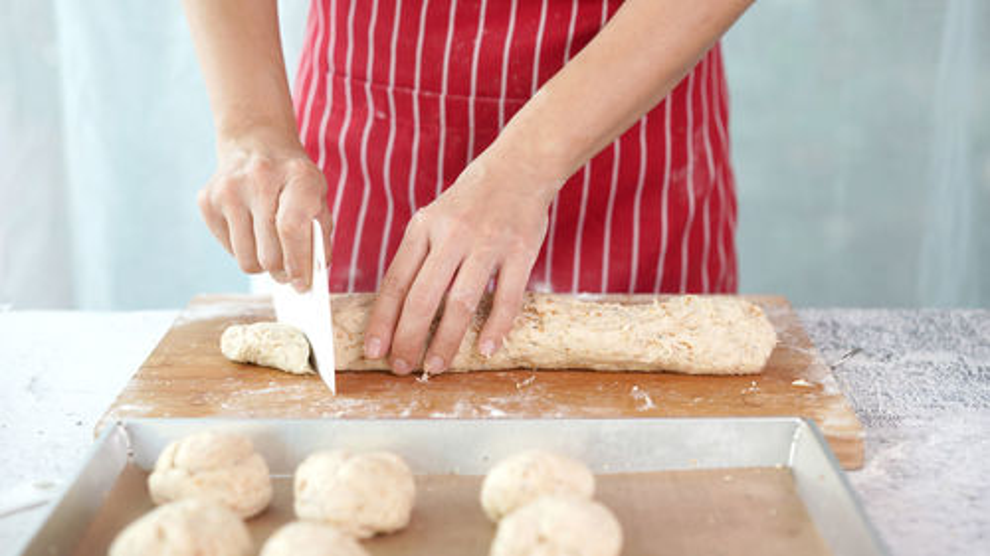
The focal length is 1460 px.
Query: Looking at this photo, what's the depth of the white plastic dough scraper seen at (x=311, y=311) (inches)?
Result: 34in
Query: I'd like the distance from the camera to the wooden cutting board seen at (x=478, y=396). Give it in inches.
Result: 34in
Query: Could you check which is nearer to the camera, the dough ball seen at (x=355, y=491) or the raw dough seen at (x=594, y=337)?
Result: the dough ball
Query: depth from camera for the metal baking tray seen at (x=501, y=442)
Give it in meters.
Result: 0.76m
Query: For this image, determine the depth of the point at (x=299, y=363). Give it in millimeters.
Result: 877mm
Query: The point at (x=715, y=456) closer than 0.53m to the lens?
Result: no
